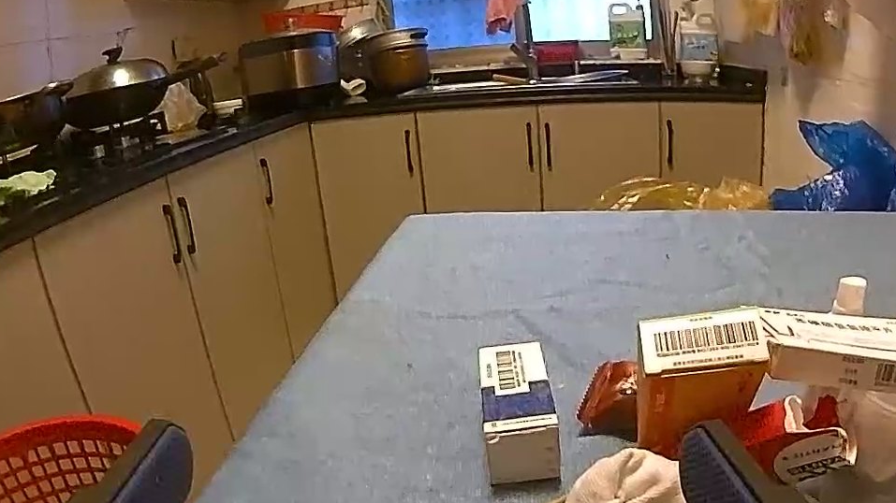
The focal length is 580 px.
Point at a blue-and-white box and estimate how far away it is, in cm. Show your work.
Position in the image: (521, 426)
Edges: (483, 416), (555, 409)
Apparent span = sqrt((555 - 483)^2 + (416 - 409)^2) = 72 px
True span ≈ 3.4 cm
Depth = focal length * true span / apparent span = 580 * 3.4 / 72 = 27.4 cm
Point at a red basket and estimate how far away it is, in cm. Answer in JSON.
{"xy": [11, 481], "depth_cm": 29.1}
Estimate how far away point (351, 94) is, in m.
2.120
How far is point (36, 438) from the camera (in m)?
0.304
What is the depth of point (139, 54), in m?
1.658
